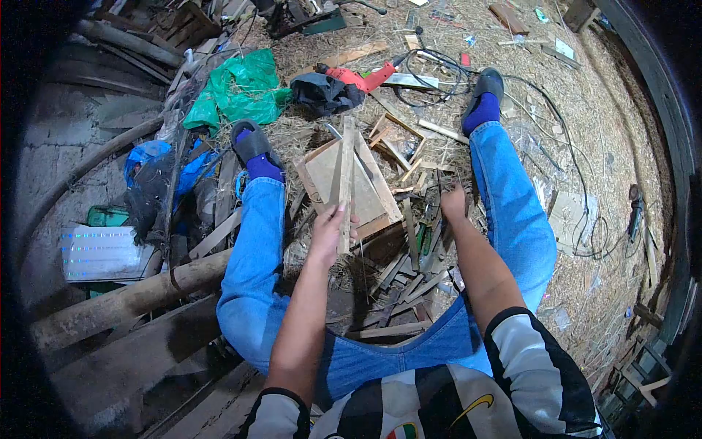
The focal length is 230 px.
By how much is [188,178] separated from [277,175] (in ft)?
1.181

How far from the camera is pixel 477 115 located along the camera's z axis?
611 millimetres

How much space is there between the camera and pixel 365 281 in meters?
0.700

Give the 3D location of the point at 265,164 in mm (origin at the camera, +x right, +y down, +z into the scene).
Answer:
(-291, -188, 636)

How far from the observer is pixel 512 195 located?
17.37 inches

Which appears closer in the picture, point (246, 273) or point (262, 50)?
point (246, 273)

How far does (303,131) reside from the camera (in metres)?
0.648

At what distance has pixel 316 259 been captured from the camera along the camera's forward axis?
0.423 m

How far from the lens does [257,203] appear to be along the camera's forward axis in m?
0.583

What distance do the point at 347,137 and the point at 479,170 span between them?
1.257 ft

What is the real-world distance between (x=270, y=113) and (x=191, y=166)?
0.339 metres

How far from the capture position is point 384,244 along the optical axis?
2.317ft

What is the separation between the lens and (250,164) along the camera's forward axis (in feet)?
2.050

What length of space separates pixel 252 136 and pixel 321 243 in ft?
1.419

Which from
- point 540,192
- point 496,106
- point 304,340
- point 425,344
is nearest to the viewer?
point 304,340

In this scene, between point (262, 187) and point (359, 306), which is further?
point (359, 306)

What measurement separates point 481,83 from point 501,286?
66.1cm

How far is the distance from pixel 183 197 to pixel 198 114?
31.6cm

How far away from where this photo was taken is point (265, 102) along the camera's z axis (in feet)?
1.994

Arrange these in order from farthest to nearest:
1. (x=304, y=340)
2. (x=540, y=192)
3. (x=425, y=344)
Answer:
1. (x=540, y=192)
2. (x=425, y=344)
3. (x=304, y=340)

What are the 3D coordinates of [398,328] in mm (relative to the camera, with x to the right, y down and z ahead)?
(121, 315, 639)

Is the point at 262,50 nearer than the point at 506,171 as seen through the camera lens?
No

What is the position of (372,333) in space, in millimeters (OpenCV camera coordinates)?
(43, 353, 682)
